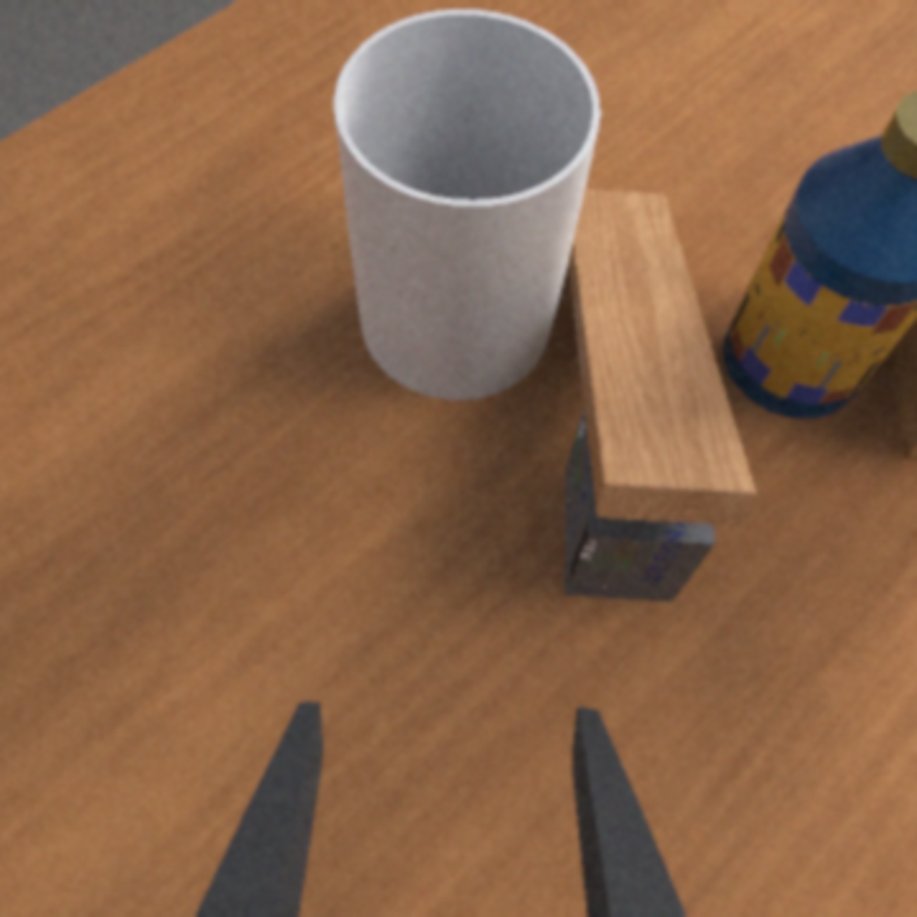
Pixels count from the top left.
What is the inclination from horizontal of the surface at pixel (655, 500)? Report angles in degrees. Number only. 64
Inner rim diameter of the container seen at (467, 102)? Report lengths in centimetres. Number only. 9.1
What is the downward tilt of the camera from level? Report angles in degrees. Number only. 64
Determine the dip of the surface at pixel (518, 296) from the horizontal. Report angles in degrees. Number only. 89
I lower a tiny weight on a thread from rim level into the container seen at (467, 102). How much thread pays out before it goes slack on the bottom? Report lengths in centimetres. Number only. 13.3
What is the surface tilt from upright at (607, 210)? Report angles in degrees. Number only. 65
